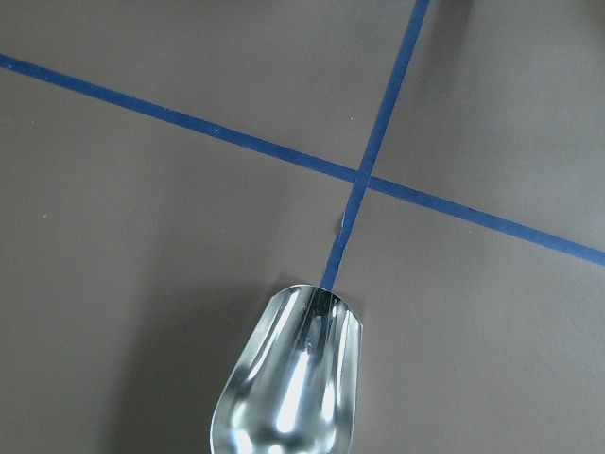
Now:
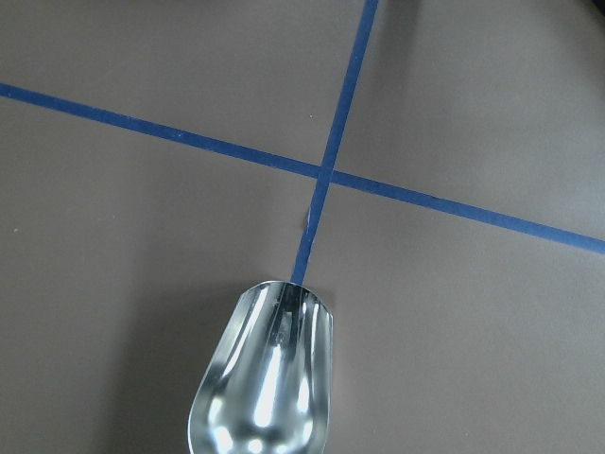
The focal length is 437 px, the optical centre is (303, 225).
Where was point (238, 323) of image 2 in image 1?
[266, 325]
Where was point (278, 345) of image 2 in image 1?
[305, 350]
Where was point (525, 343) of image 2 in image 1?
[555, 364]
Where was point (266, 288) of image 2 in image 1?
[296, 292]
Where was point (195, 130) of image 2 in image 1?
[232, 126]
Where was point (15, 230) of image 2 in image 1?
[44, 216]
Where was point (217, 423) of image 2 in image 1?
[239, 426]
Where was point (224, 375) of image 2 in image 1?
[249, 377]
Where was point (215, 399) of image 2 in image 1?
[238, 402]
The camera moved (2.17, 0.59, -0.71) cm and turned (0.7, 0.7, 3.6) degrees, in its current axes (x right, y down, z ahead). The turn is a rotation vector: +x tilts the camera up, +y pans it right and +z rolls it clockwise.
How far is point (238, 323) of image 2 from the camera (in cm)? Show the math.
Same point in image 1: (266, 325)
Lens distortion: small
Without the rotation = (266, 325) rotated by (-0.7, -0.7, -3.6) degrees = (267, 333)
Shift in x = 267 − 238 = 29 px
Pixels from centre = 267 − 303 = -36 px
Depth = (focal length × move right − pixels from centre × move ahead) / shift = (437 × 2.17 − (-36) × (-0.71)) / 29 = (948.29 − 25.56) / 29 = 922.73 / 29 = 31.8 cm
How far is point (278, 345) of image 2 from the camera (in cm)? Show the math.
Same point in image 1: (305, 350)
Lens distortion: small
Without the rotation = (305, 350) rotated by (-0.7, -0.7, -3.6) degrees = (308, 356)
Shift in x = 308 − 278 = 30 px
Pixels from centre = 308 − 303 = 5 px
Depth = (focal length × move right − pixels from centre × move ahead) / shift = (437 × 2.17 − 5 × (-0.71)) / 30 = (948.29 − (-3.55)) / 30 = 951.84 / 30 = 31.7 cm
